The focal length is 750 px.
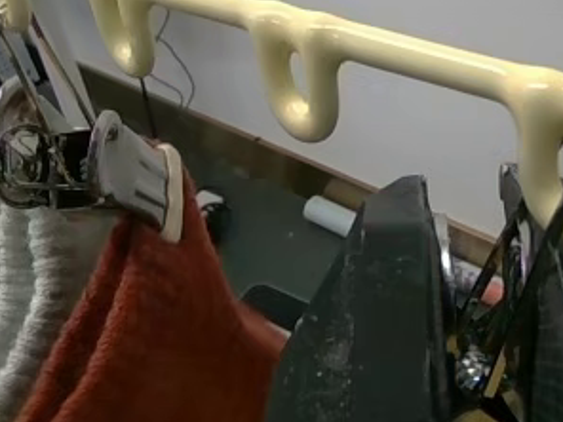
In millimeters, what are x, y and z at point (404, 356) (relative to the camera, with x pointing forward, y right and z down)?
(66, 11, 13)

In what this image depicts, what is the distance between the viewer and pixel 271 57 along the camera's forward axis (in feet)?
0.30

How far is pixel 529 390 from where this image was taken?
76 mm

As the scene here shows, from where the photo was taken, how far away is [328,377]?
0.07 meters

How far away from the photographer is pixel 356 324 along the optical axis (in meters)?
0.07

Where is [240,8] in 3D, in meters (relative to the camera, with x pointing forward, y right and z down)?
(0.093, -0.005, -0.025)

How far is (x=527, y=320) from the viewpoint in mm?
77

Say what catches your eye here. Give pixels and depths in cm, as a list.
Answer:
- metal clip [525,234]: 7.8 cm

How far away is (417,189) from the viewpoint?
0.09 m

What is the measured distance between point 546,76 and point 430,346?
1.12 inches

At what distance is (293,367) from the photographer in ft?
0.23

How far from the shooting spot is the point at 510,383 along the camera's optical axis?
0.08 meters
